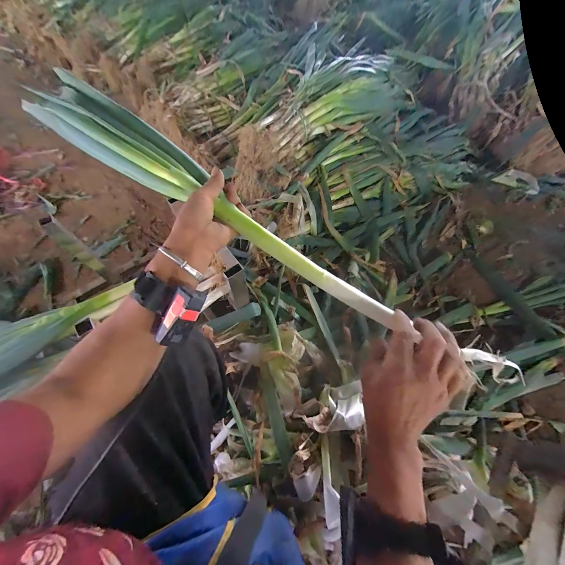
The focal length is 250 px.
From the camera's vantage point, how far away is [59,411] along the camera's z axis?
0.261 m

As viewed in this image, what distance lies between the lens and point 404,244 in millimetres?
995

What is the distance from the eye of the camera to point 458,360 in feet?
0.940

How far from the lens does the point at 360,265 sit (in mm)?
903

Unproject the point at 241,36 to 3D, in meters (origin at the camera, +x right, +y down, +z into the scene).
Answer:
(-0.231, -1.374, 1.415)

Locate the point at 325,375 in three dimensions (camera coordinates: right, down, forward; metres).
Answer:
(0.114, 0.247, 0.672)

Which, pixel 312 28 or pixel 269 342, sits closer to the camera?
pixel 269 342

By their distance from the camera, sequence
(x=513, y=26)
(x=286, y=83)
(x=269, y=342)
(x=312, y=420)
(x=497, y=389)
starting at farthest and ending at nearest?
(x=513, y=26) → (x=286, y=83) → (x=497, y=389) → (x=269, y=342) → (x=312, y=420)

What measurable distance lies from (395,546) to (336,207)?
37.73 inches

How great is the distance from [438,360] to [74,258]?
3.924 ft

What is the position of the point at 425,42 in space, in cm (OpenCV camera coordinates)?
(90.6, -152.3, 160.5)

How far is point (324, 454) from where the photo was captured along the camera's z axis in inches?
20.80

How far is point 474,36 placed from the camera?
1.368 meters

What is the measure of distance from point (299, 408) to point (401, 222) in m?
0.833

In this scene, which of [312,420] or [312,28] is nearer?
[312,420]

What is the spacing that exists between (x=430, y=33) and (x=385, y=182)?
1366 millimetres

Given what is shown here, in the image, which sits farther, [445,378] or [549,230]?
[549,230]

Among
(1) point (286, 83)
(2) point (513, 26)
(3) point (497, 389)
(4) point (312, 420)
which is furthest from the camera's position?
(2) point (513, 26)

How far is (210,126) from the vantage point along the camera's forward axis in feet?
3.948

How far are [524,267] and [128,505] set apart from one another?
1.331 m

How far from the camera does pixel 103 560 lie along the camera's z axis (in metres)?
0.201

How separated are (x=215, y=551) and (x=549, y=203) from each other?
5.615ft

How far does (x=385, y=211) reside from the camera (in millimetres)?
1049
